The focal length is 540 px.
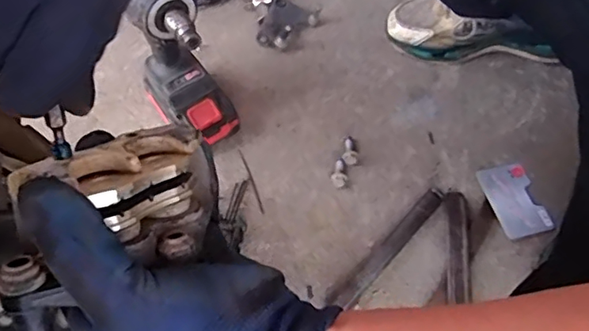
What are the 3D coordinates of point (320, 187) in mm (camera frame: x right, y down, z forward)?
(30, 25, 634)

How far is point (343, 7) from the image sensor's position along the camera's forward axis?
77.0 cm

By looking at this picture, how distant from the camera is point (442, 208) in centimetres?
59.7

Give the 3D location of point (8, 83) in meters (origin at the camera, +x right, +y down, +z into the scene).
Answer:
(-0.109, -0.031, 0.207)

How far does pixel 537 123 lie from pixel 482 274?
20.4 cm

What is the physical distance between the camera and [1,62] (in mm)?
206

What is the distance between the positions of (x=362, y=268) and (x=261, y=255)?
0.112 m

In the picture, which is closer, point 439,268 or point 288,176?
point 439,268

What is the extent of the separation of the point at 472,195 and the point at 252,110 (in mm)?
290

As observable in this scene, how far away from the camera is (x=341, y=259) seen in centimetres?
59.2

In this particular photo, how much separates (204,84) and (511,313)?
18.64 inches

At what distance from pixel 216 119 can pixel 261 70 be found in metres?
0.128

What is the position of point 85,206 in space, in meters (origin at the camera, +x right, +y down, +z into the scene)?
(-0.082, 0.016, 0.214)

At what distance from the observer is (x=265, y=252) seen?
600 mm

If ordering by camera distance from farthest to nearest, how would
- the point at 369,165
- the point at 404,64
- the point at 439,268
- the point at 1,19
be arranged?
the point at 404,64, the point at 369,165, the point at 439,268, the point at 1,19

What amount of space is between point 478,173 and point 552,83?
0.159 metres

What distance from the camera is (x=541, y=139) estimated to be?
0.632m

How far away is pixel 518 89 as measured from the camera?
2.215ft

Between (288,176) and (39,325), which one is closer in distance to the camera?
(39,325)

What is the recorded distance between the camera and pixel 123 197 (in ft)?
0.762

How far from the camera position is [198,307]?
21.9cm

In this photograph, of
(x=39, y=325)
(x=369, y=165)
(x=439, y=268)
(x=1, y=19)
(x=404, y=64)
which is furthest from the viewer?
(x=404, y=64)

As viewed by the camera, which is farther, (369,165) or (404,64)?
(404,64)
